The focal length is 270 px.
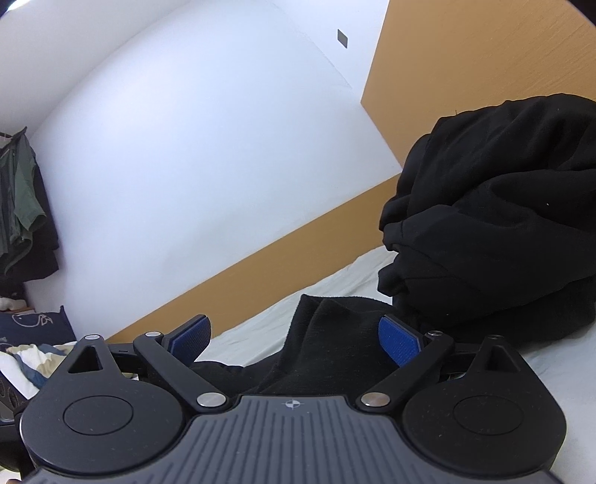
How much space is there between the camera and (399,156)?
36.21 inches

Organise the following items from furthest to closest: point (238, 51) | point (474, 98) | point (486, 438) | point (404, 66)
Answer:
point (238, 51) > point (404, 66) > point (474, 98) > point (486, 438)

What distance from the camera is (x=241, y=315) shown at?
99.0 cm

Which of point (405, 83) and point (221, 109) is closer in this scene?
point (405, 83)

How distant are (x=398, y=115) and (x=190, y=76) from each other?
923mm

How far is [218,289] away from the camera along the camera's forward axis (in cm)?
99.9

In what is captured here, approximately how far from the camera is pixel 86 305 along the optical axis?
112.1 cm

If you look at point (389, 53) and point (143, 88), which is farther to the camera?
point (143, 88)

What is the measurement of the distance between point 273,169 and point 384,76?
52.1 centimetres

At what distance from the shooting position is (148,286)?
1.07 meters

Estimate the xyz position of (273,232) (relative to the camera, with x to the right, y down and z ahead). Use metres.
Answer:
(-0.076, -0.066, 1.014)

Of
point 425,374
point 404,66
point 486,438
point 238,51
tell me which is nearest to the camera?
point 486,438

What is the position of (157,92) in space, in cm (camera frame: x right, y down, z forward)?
(-64.4, -74.3, 104.6)

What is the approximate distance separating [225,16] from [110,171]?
3.176 feet

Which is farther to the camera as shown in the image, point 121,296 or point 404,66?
point 121,296

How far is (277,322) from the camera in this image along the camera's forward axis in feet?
2.49

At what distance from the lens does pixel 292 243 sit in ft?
3.18

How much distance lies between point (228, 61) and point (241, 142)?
0.43m

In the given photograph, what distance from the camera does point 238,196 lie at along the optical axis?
102.4 cm

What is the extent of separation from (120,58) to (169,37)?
1.099 ft

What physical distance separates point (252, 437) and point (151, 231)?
1.18 meters

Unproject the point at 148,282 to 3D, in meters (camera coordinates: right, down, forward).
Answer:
(-0.619, 0.136, 1.073)

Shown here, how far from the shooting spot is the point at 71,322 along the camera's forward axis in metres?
1.14
